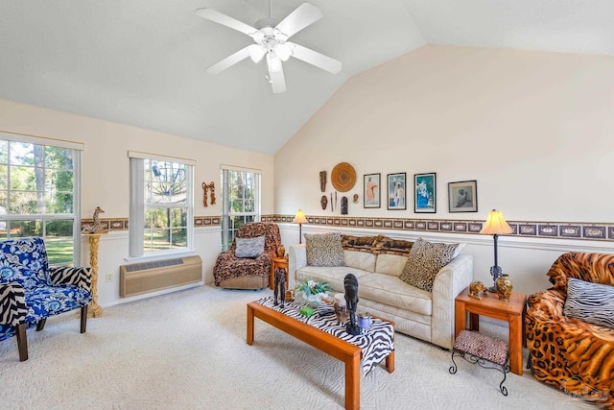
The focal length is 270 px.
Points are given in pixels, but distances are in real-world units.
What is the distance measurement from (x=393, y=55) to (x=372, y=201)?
207cm

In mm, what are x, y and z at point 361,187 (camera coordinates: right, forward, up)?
(860, 4297, 274)

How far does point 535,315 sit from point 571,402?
551mm

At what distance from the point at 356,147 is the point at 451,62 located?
1.64m

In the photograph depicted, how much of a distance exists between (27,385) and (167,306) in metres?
1.59

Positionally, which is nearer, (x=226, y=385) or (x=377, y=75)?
(x=226, y=385)

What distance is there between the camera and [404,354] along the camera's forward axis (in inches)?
97.2

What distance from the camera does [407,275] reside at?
3.03 metres

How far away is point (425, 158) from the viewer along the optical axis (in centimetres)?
361

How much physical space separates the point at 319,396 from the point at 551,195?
9.52ft

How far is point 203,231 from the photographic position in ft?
15.3

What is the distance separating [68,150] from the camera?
343 cm

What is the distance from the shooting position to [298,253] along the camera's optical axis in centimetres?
389

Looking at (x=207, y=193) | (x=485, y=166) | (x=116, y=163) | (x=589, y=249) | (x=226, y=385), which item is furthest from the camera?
(x=207, y=193)

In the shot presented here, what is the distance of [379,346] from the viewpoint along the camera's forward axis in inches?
78.3

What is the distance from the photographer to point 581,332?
1.88 meters

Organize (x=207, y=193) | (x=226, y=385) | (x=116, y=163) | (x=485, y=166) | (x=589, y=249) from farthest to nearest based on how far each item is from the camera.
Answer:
(x=207, y=193)
(x=116, y=163)
(x=485, y=166)
(x=589, y=249)
(x=226, y=385)

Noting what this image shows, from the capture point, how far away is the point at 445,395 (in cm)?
194

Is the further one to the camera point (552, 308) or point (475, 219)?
point (475, 219)

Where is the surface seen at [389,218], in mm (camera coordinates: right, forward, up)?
(1204, 3975, -197)

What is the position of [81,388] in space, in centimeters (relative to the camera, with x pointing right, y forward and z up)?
(-168, 201, -136)

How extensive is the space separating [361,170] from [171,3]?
308 cm

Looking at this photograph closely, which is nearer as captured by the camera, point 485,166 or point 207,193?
point 485,166
